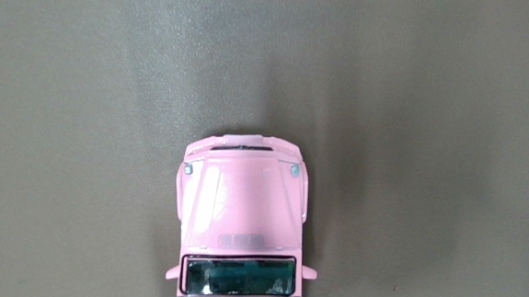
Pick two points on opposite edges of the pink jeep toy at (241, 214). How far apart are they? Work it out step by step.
True size ≈ 6.2 cm
Endpoints: (240, 296), (242, 135)
Size in the image = √((242 - 240)² + (296 - 135)²) = 161 px
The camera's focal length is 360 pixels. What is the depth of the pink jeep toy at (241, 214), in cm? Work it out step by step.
Depth = focal length × true size / size in the image = 360 × 6.2 / 161 = 13.9 cm
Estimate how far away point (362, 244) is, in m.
0.170
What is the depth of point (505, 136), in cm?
15.7
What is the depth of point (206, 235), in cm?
13.1
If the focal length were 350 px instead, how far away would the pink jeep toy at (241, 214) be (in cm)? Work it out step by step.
Depth = focal length × true size / size in the image = 350 × 6.2 / 161 = 13.5 cm
